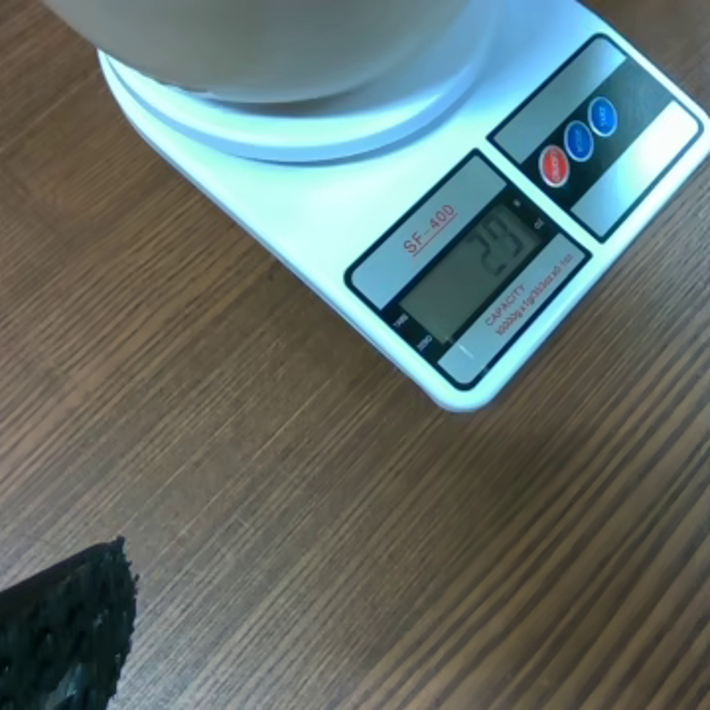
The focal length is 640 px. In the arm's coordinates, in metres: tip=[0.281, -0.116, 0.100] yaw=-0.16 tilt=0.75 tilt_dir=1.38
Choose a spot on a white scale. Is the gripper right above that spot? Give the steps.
White scale: pixel (450, 194)
Where the gripper would land: (428, 565)
Error right in the picture: about 0.005 m
Error up in the picture: about 0.120 m
Picture right, in the arm's axes = (cos(yaw), sin(yaw)) = (cos(-0.16), sin(-0.16)) = (0.987, -0.159)
Picture up, in the arm's axes = (-sin(yaw), cos(yaw)) = (0.159, 0.987)
Move = error right * picture right + error up * picture up = 0.005 * (0.987, -0.159) + 0.120 * (0.159, 0.987) = (0.024, 0.118) m
New position = tip + move = (0.281, -0.116) + (0.024, 0.118) = (0.305, 0.002) m
Distance to move = sqrt(0.024^2 + 0.118^2) = 0.120 m
Lined up (within 0.02 m)? 0.120 >= 0.02, so no
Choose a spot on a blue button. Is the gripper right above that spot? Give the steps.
Blue button: pixel (604, 117)
Where the gripper would land: (428, 565)
Error right in the picture: about 0.061 m
Error up in the picture: about 0.157 m
Picture right, in the arm's axes = (cos(yaw), sin(yaw)) = (cos(-0.16), sin(-0.16)) = (0.987, -0.159)
Picture up, in the arm's axes = (-sin(yaw), cos(yaw)) = (0.159, 0.987)
Move = error right * picture right + error up * picture up = 0.061 * (0.987, -0.159) + 0.157 * (0.159, 0.987) = (0.085, 0.145) m
New position = tip + move = (0.281, -0.116) + (0.085, 0.145) = (0.366, 0.029) m
Distance to move = sqrt(0.085^2 + 0.145^2) = 0.168 m
Lined up (within 0.02 m)? 0.168 >= 0.02, so no
